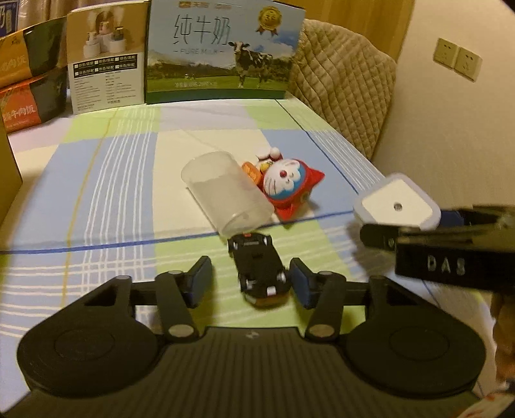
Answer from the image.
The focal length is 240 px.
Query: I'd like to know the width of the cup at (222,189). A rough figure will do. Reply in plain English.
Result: Probably around 5 cm.
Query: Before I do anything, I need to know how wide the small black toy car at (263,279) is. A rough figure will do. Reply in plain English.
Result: I'd estimate 3 cm.
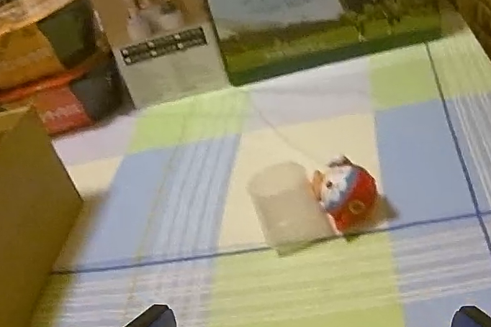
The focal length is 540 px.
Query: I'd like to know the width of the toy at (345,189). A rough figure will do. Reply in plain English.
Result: Probably around 5 cm.
